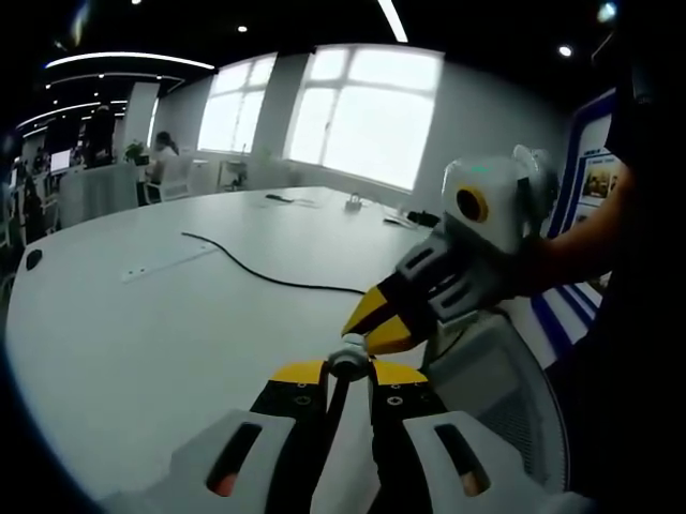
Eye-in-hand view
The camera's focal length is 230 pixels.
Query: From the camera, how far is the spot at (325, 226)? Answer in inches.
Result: 38.6 in
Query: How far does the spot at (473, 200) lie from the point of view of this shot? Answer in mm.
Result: 131 mm
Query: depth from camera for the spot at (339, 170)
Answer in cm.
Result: 262.8 cm
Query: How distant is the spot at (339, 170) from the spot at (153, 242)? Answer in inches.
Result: 95.3 in
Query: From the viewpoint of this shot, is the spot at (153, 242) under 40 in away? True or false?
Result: True
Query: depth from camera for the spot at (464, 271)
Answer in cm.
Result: 16.3 cm
